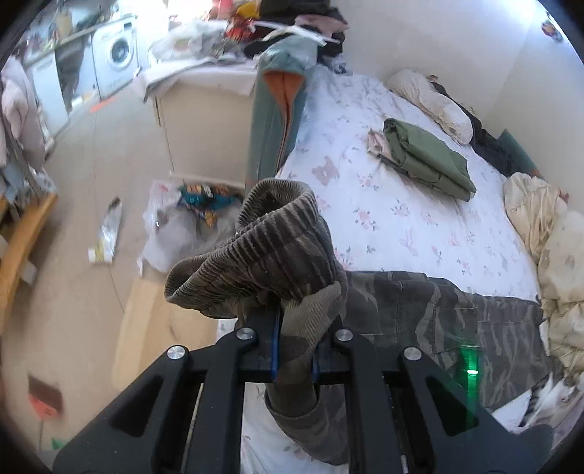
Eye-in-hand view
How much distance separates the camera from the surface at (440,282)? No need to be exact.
Looking through the camera, the surface at (440,282) is about 0.34 m away.
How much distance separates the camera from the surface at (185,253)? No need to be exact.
Looking through the camera, the surface at (185,253) is about 0.70 m away.
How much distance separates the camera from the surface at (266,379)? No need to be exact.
Looking through the camera, the surface at (266,379) is about 0.07 m away.
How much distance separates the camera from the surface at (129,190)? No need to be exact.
Looking through the camera, the surface at (129,190) is about 0.86 m away.
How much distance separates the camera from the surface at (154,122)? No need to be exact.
Looking through the camera, the surface at (154,122) is about 1.16 m away.
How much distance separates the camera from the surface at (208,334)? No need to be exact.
Looking through the camera, the surface at (208,334) is about 0.54 m away.
